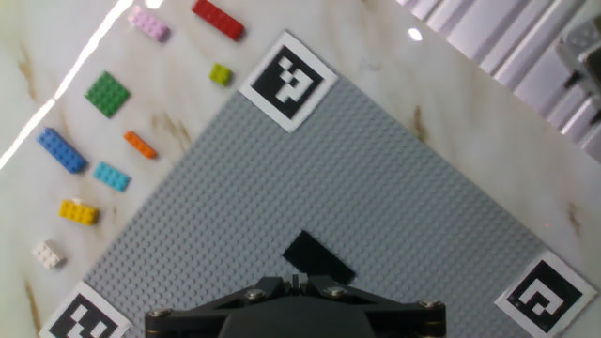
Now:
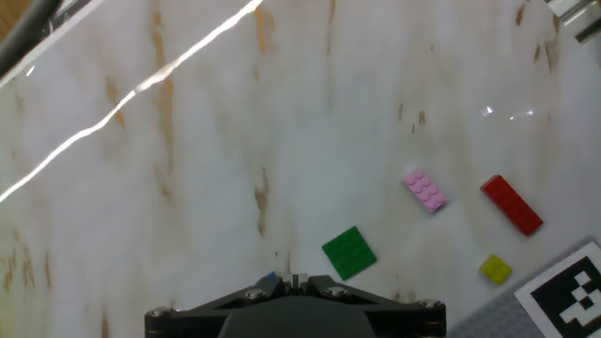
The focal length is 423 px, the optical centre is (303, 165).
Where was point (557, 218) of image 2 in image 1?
[257, 20]
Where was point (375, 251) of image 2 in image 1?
[126, 86]
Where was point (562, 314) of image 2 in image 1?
[279, 95]
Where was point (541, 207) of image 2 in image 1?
[243, 15]
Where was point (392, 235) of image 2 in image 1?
[137, 69]
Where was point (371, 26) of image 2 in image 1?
out of view
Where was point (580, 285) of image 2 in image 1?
[287, 68]
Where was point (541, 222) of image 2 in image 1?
[241, 25]
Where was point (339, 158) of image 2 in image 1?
[77, 18]
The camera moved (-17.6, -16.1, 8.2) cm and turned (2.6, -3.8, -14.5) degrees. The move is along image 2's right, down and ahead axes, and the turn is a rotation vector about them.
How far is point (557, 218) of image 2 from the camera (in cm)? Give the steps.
Same point in image 1: (257, 20)
Lens distortion: small
Without the rotation = (257, 20) rotated by (-2.6, 3.8, 14.5) degrees = (320, 38)
Parallax in x = 320 - 557 = -237 px
Pixels from centre = 320 - 303 = 17 px
Depth = (focal length × move right - pixels from centre × move ahead) / parallax = (423 × (-17.6) - 17 × 8.2) / (-237) = (-7444.8 - 139.4) / (-237) = -7584.2 / (-237) = 32.0 cm
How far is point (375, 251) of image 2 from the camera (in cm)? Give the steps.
Same point in image 1: (126, 86)
Lens distortion: small
Without the rotation = (126, 86) rotated by (-2.6, 3.8, 14.5) degrees = (181, 70)
Parallax in x = 181 - 375 = -194 px
Pixels from centre = 181 - 303 = -122 px
Depth = (focal length × move right - pixels from centre × move ahead) / parallax = (423 × (-17.6) - (-122) × 8.2) / (-194) = (-7444.8 - (-1000.4)) / (-194) = -6444.4 / (-194) = 33.2 cm
